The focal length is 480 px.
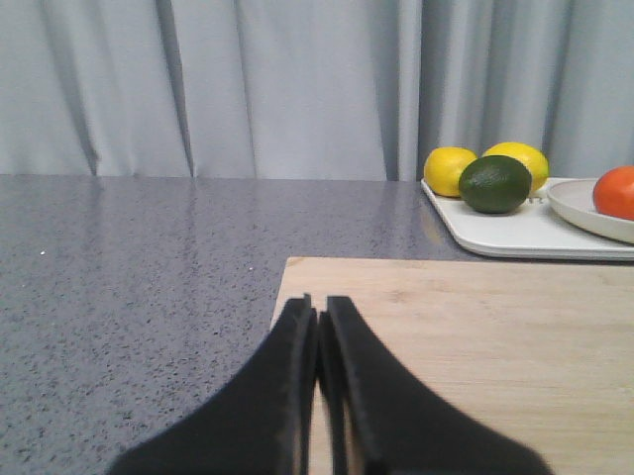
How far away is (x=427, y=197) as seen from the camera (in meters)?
0.625

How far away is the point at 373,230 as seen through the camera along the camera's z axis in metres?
0.501

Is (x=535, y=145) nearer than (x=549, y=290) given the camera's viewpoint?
No

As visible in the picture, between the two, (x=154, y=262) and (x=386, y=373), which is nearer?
(x=386, y=373)

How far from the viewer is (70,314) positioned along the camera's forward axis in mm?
333

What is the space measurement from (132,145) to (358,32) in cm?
34.6

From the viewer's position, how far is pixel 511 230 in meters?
0.500

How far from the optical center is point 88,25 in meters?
0.632

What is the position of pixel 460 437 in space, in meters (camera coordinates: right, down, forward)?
(0.018, 0.029, 0.063)

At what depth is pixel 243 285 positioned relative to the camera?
376 mm

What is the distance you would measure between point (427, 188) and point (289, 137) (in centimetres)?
20.7

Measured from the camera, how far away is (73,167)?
2.302 feet

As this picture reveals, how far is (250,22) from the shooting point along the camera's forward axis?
0.634 m

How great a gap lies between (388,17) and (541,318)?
46.7cm

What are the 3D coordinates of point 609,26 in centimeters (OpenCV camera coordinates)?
(39.2, -25.4, 65.6)

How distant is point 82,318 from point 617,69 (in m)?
0.712

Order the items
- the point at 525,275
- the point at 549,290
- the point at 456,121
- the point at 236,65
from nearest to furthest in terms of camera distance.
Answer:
the point at 549,290, the point at 525,275, the point at 236,65, the point at 456,121

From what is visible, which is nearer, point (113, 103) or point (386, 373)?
point (386, 373)

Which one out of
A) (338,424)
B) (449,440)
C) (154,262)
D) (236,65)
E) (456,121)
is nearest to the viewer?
(449,440)

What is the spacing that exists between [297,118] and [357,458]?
0.632 metres

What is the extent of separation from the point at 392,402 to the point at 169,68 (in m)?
0.657

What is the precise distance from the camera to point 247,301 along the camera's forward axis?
13.85 inches

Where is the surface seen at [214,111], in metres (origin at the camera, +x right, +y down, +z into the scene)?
(-0.141, -0.142, 0.663)
